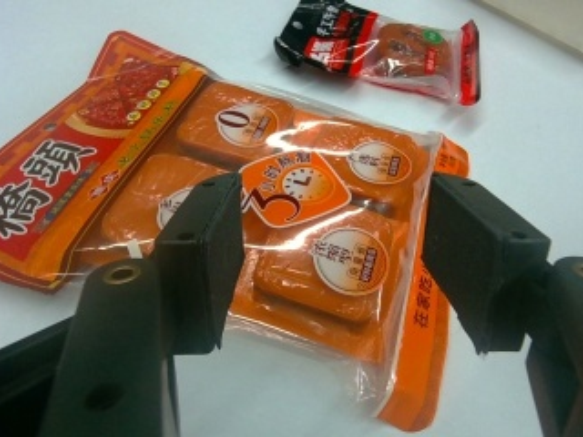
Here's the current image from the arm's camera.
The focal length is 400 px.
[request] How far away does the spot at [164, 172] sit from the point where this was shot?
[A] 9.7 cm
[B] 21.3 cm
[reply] B
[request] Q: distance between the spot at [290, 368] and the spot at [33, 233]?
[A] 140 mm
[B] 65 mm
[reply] A
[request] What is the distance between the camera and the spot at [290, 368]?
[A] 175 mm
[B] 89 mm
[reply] A
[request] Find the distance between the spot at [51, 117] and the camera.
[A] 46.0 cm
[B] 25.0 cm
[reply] B
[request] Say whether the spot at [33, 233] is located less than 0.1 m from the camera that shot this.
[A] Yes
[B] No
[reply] B
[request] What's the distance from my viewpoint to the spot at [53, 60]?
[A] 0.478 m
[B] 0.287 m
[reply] B
